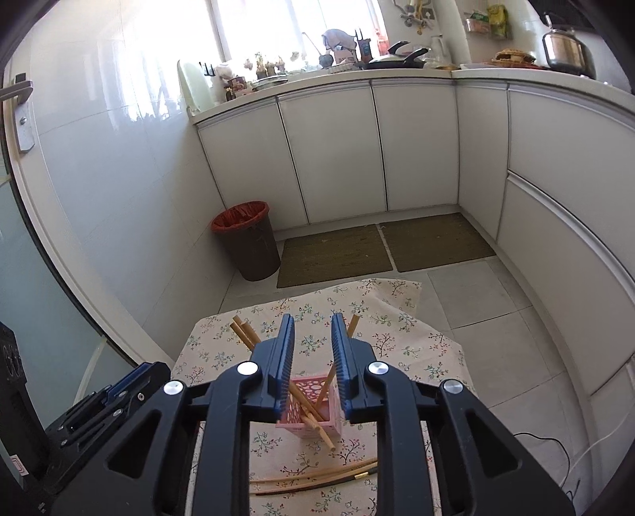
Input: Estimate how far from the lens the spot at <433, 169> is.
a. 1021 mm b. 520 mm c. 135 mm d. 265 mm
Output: a.
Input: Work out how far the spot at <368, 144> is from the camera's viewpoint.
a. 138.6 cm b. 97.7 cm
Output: b.
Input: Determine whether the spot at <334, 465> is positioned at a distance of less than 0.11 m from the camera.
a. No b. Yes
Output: a.
